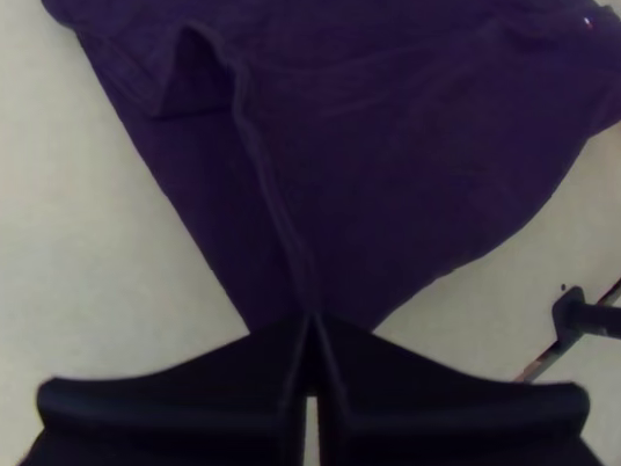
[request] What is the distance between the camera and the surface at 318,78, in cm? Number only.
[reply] 27.4
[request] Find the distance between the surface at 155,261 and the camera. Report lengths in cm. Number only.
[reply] 25.3
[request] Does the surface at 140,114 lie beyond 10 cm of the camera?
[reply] yes
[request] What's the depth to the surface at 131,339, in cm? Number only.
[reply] 24.7
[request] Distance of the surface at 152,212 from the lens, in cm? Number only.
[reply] 25.4
